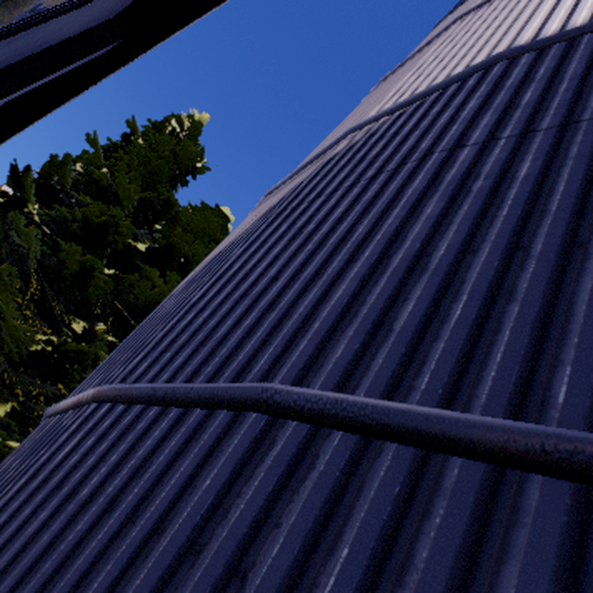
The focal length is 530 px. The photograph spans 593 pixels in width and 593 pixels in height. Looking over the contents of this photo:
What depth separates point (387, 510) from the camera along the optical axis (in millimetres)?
1391

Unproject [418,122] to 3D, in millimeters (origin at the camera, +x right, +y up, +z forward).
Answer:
(857, 1236, 3630)

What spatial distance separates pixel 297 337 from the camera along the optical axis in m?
2.16

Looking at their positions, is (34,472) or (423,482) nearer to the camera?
(423,482)

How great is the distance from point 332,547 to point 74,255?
12239 millimetres

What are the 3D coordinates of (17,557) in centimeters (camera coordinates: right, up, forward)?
(-105, -95, 213)

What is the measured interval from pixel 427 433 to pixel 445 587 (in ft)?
1.17

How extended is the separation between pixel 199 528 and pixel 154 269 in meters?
16.1

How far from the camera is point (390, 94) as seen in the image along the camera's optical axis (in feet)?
16.9

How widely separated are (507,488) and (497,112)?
7.58 feet

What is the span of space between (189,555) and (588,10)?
163 inches

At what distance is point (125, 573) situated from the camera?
1.65 meters

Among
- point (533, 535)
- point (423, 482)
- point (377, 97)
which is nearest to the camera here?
point (533, 535)

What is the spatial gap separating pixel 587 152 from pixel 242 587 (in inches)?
79.0

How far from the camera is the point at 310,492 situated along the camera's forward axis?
1.54 metres

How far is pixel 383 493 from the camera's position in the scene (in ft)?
4.69

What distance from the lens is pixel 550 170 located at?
7.24 feet

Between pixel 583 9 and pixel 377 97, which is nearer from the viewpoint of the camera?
pixel 583 9

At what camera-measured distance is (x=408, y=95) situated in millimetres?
4545

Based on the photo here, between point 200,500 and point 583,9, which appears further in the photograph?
point 583,9

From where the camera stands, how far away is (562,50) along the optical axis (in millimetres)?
3222

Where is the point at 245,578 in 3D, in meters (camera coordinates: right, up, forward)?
(-0.13, -0.67, 1.44)

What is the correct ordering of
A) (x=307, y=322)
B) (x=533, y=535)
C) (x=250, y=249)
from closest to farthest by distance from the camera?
(x=533, y=535)
(x=307, y=322)
(x=250, y=249)
